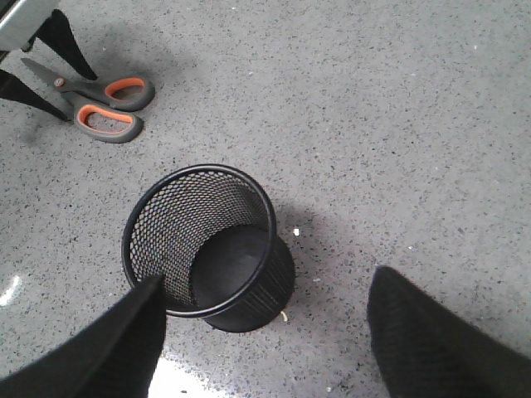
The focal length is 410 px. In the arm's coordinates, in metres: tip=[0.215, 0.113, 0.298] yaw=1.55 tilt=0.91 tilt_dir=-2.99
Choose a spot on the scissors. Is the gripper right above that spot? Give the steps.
Scissors: pixel (89, 99)
Going straight down, the gripper lands at: (330, 370)
Error right in the image ~ -0.217 m
Error up in the image ~ 0.264 m
Image right, in the arm's axes = (cos(yaw), sin(yaw)) = (cos(1.55), sin(1.55)) = (0.021, 1.000)
Image up, in the arm's axes = (-sin(yaw), cos(yaw)) = (-1.000, 0.021)
Move = error right * image right + error up * image up = -0.217 * (0.021, 1.000) + 0.264 * (-1.000, 0.021) = (-0.269, -0.211) m
New position = tip + move = (0.215, 0.113) + (-0.269, -0.211) = (-0.054, -0.098) m
Length of the move = sqrt((-0.269)**2 + (-0.211)**2) = 0.342 m
Lined up (within 0.02 m)? 0.342 >= 0.02, so no
